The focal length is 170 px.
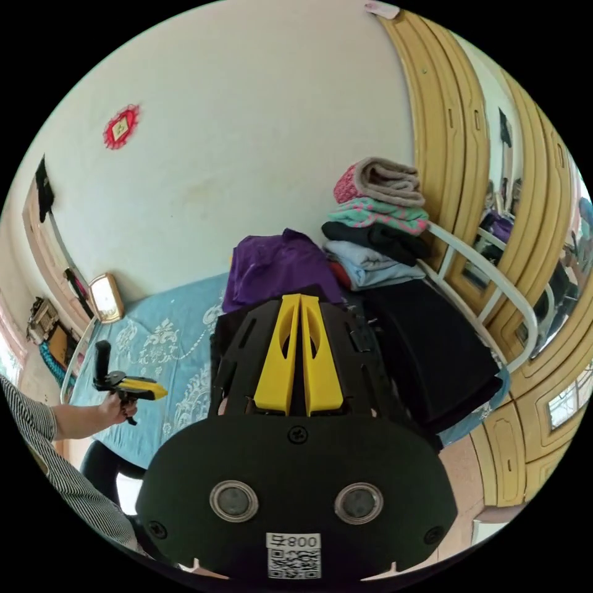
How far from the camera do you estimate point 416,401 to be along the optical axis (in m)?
0.24

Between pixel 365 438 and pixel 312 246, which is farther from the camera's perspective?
pixel 312 246

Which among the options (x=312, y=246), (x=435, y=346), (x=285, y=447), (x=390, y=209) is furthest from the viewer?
(x=312, y=246)

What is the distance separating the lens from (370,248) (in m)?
0.45

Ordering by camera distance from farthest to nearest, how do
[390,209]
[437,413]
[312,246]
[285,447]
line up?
[312,246] > [390,209] > [437,413] > [285,447]

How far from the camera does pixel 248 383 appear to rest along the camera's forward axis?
6.4 centimetres

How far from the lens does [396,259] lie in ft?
1.50

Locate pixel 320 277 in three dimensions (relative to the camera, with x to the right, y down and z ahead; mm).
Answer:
(58, -64, 467)

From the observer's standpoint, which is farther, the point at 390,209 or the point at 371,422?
the point at 390,209

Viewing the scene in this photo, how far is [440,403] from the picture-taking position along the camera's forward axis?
0.701 feet

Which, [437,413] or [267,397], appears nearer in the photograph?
[267,397]

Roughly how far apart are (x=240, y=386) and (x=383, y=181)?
0.58 metres

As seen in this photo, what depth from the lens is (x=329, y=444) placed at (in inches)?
1.62

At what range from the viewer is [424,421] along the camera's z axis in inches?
8.45

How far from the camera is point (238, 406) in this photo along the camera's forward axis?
0.183ft

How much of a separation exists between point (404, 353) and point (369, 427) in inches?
12.85

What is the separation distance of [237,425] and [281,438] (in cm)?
1.5

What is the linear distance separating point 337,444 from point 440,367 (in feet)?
1.16

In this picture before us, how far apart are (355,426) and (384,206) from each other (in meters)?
0.50

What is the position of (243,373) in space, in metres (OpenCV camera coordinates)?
(-0.024, 0.031, 0.068)

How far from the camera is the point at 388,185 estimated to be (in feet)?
1.32

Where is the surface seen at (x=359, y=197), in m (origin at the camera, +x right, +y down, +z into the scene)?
(0.176, -0.301, 0.436)

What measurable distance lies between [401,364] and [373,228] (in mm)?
341
